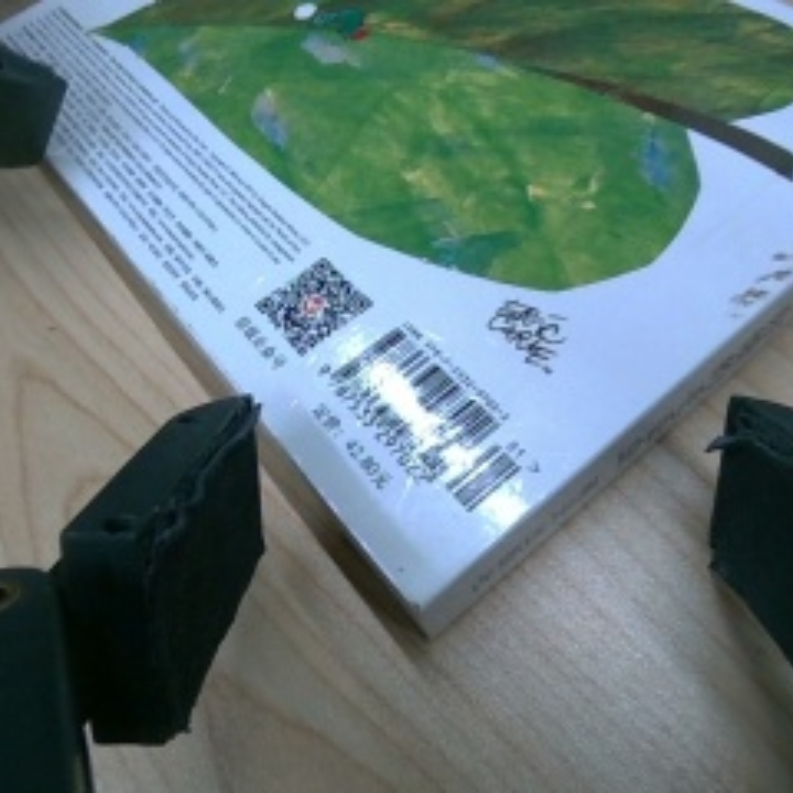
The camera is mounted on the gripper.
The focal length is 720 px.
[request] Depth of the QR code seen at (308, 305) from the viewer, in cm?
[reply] 11.9
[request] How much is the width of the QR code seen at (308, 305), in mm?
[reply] 13
